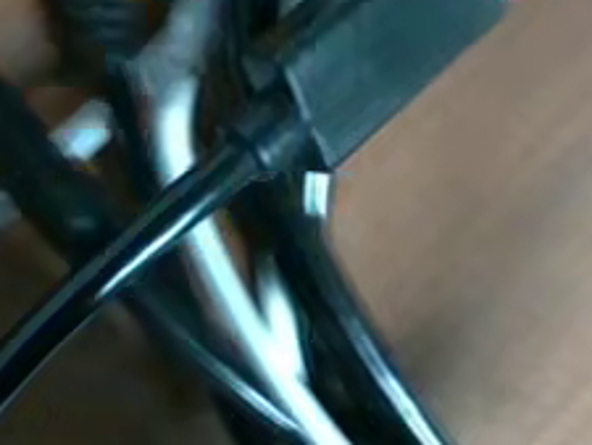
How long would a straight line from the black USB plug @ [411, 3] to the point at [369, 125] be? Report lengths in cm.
That's roughly 1.2 cm.
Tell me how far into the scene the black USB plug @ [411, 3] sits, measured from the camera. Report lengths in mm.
It's about 90 mm away.
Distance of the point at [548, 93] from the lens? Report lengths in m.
0.134 m, roughly.
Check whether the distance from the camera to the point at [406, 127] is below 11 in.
yes
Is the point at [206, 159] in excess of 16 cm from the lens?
no
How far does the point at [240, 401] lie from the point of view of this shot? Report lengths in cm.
It's about 9.3 cm away.
